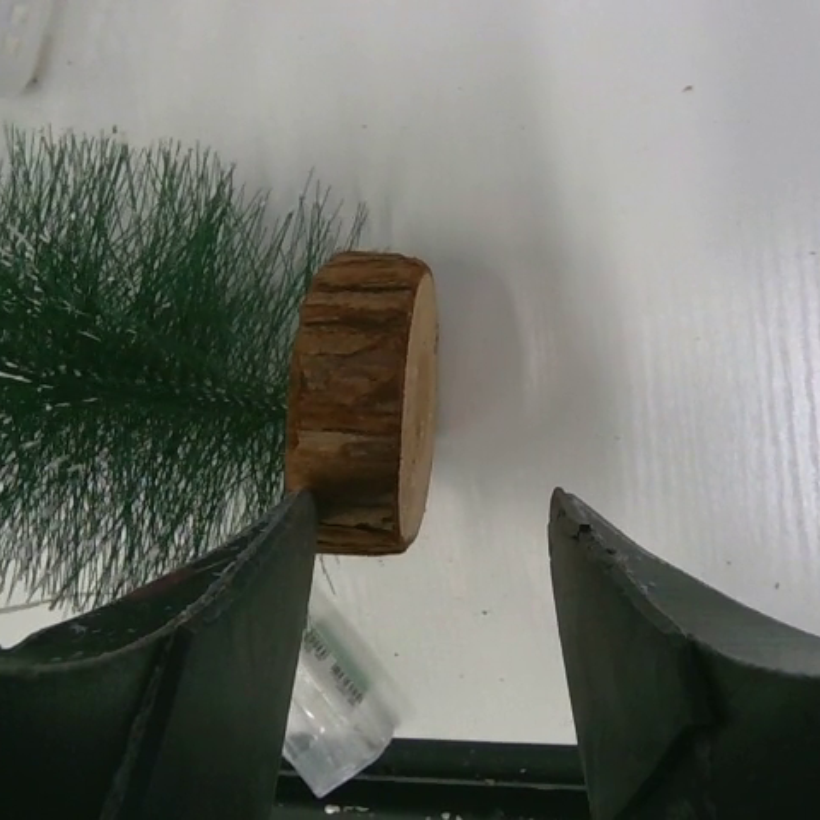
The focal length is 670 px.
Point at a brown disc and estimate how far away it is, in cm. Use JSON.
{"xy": [359, 422], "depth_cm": 14.3}
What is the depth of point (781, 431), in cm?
19.4
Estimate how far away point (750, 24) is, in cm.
18.4
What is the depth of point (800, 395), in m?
0.191
